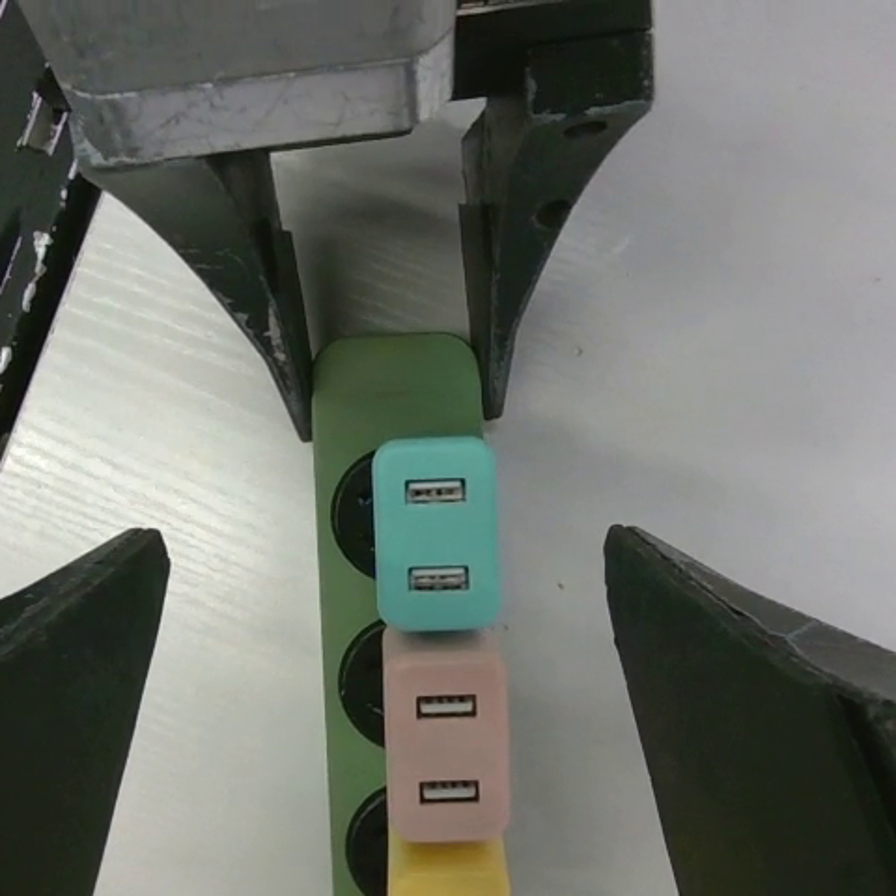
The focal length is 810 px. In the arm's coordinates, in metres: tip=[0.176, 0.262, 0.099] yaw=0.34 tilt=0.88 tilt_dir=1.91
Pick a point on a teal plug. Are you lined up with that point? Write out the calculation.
Teal plug: pixel (434, 475)
Where the gripper would land if it went straight down: (380, 531)
Error right in the image ≈ 0.010 m
Error up in the image ≈ 0.011 m
Image right, in the arm's axes = (cos(yaw), sin(yaw)) = (cos(0.34), sin(0.34)) = (0.943, 0.333)
Image up, in the arm's axes = (-sin(yaw), cos(yaw)) = (-0.333, 0.943)
Move = error right * image right + error up * image up = 0.010 * (0.943, 0.333) + 0.011 * (-0.333, 0.943) = (0.006, 0.014) m
Target = tip + move = (0.176, 0.262) + (0.006, 0.014) = (0.182, 0.276) m
Length of the move = sqrt(0.006^2 + 0.014^2) = 0.015 m
Lined up (within 0.02 m)? 0.015 < 0.02, so yes
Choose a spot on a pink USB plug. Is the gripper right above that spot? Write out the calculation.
Pink USB plug: pixel (443, 676)
Where the gripper would land if it went straight down: (380, 531)
Error right in the image ≈ 0.013 m
Error up in the image ≈ -0.030 m
Image right, in the arm's axes = (cos(yaw), sin(yaw)) = (cos(0.34), sin(0.34)) = (0.943, 0.333)
Image up, in the arm's axes = (-sin(yaw), cos(yaw)) = (-0.333, 0.943)
Move = error right * image right + error up * image up = 0.013 * (0.943, 0.333) + (-0.030) * (-0.333, 0.943) = (0.022, -0.024) m
Target = tip + move = (0.176, 0.262) + (0.022, -0.024) = (0.198, 0.238) m
Length of the move = sqrt(0.022^2 + (-0.024)^2) = 0.033 m
Lined up (within 0.02 m)? 0.033 >= 0.02, so no
